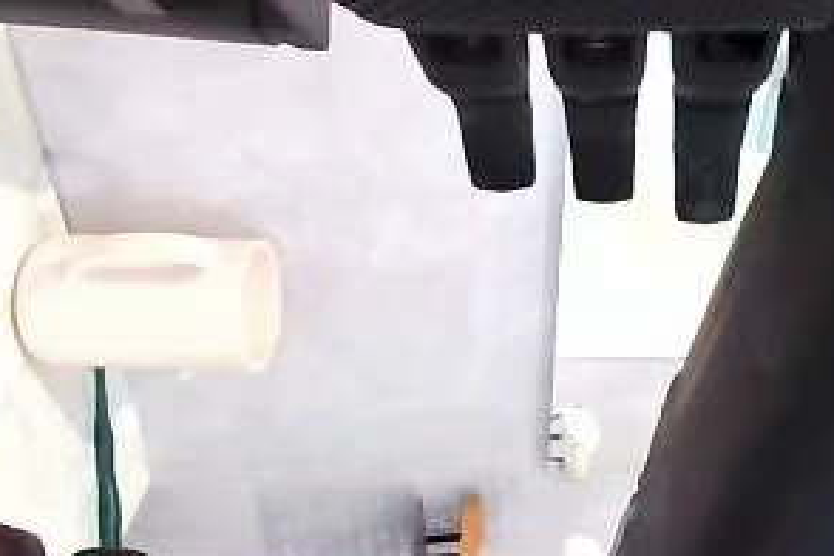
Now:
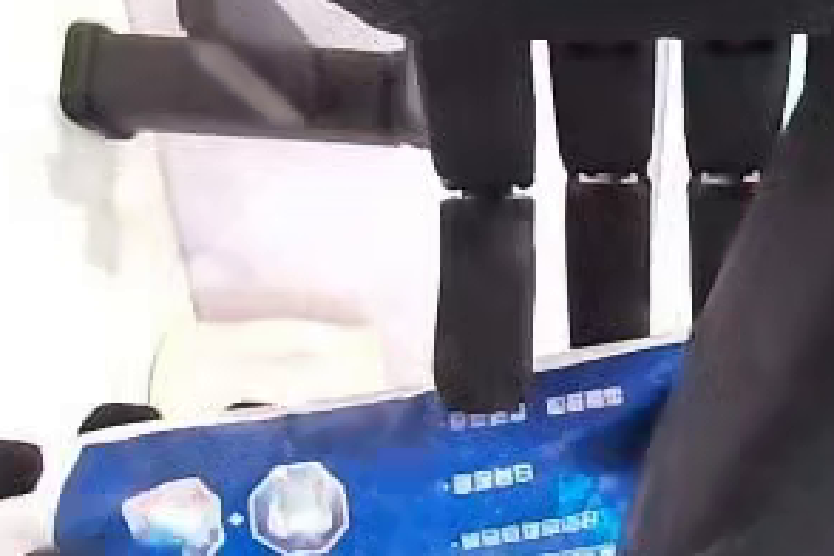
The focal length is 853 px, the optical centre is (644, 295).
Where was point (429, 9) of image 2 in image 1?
on the gripper
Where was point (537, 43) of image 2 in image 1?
on the gripper
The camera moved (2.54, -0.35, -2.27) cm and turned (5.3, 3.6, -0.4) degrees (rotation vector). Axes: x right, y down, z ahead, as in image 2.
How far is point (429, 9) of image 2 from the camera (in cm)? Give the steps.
Same point in image 1: it moves with the camera, so can't triangulate
Depth by eye ~ 5.4 cm
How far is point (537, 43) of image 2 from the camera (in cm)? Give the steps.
Same point in image 1: it moves with the camera, so can't triangulate
Depth by eye ~ 12.2 cm
